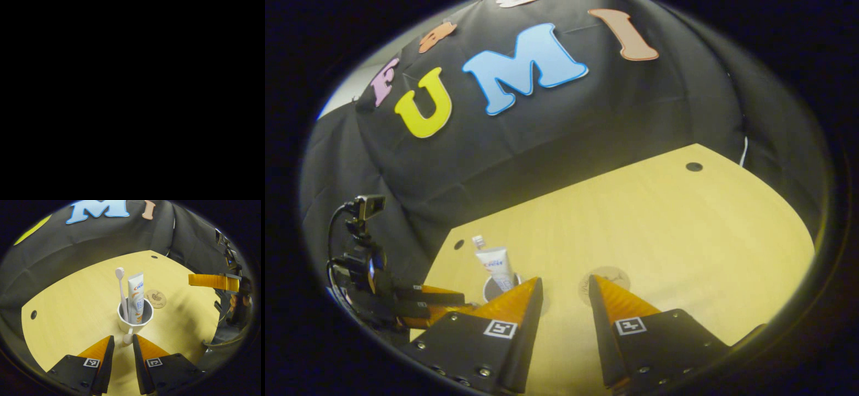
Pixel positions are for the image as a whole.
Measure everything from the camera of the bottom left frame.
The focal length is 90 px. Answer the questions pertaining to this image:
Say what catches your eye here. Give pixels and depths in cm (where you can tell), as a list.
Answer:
- white cup [127,326]
- toothpaste tube [136,298]
- wooden desktop [69,308]: 28.9 cm
- toothbrush [121,290]
- round coaster [155,299]: 35.9 cm

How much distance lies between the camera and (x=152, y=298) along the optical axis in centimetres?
36.1

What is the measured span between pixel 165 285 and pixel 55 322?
54.1 cm

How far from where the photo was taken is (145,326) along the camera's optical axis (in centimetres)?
28.0

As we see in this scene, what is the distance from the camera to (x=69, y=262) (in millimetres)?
405

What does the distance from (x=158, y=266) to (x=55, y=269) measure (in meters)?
0.682

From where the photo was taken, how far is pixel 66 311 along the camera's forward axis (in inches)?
10.96

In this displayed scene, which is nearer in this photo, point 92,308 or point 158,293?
point 92,308

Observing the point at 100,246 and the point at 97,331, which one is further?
the point at 100,246

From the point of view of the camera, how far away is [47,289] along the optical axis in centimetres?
34.3

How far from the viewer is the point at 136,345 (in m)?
0.110

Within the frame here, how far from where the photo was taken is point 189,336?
0.819ft

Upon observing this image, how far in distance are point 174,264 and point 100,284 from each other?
2.020 feet

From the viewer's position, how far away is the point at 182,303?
0.349 metres

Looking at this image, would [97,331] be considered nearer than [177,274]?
Yes

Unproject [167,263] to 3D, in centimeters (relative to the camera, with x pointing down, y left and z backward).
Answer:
(-31.9, -30.5, -61.0)

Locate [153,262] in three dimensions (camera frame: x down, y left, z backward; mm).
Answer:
(-293, -174, -579)

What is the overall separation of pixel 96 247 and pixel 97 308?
472mm
